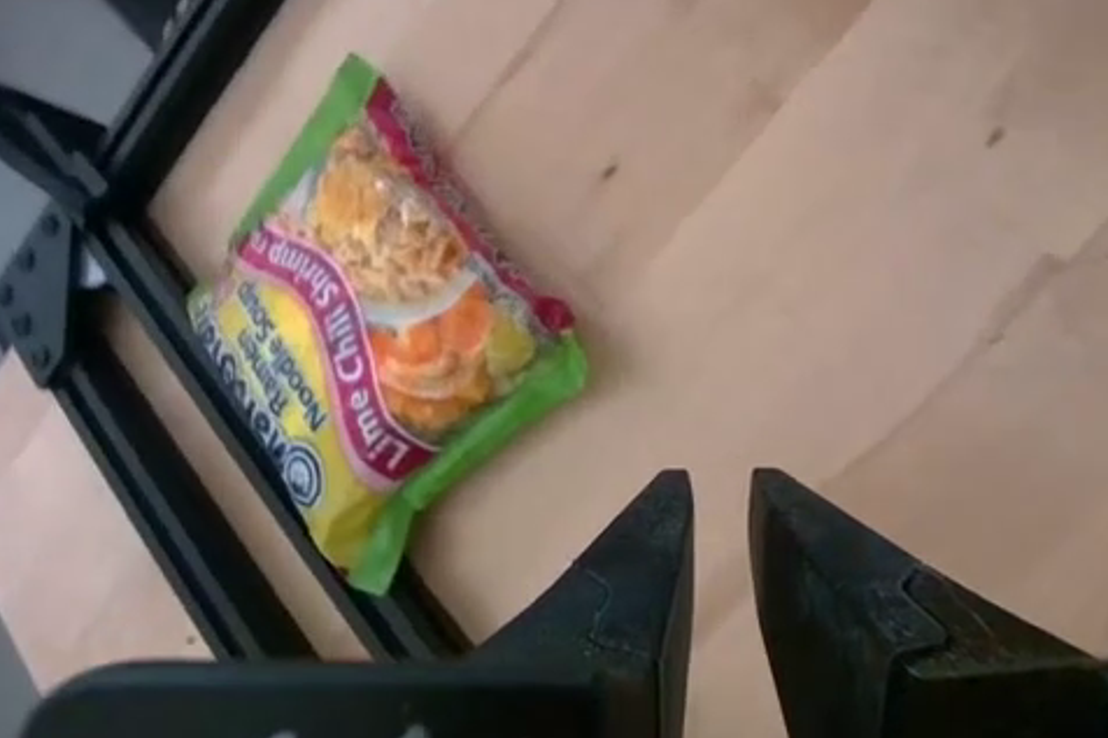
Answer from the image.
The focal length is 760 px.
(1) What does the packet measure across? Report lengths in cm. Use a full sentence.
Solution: The width of the packet is 10cm.
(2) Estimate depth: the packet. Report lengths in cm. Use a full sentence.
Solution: The distance from the camera to the packet is 23cm.
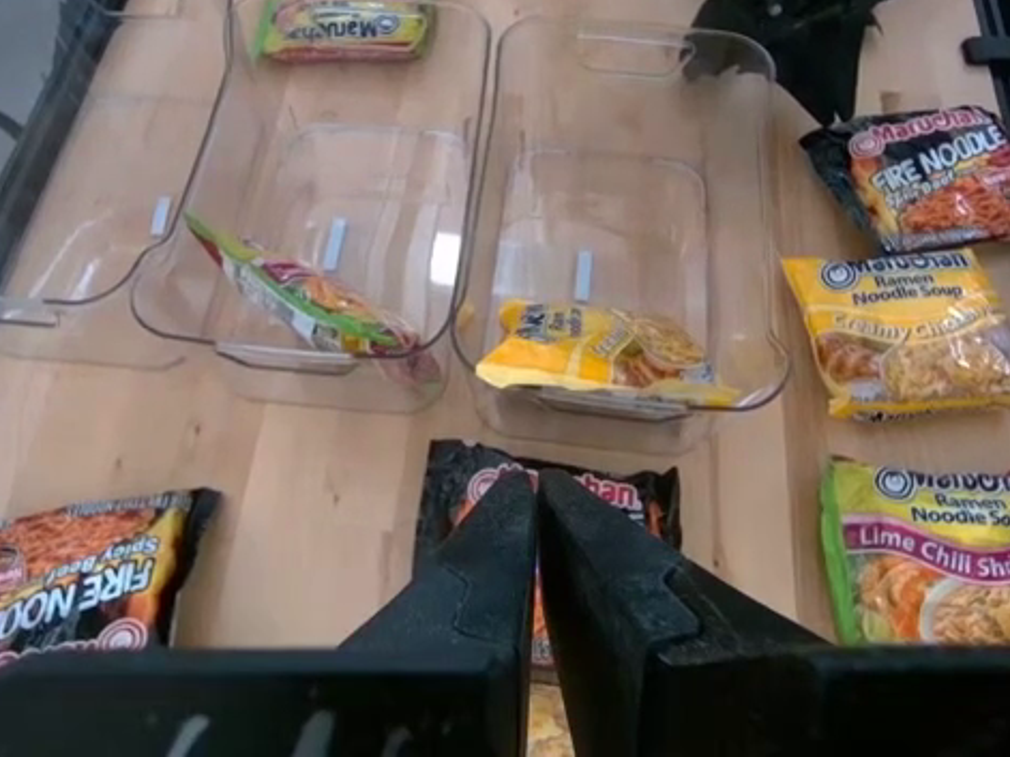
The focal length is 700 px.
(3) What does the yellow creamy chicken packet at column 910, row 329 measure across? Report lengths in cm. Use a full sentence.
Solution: The width of the yellow creamy chicken packet at column 910, row 329 is 12cm.
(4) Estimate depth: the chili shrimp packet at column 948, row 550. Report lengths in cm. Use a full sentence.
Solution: The distance from the camera to the chili shrimp packet at column 948, row 550 is 37cm.
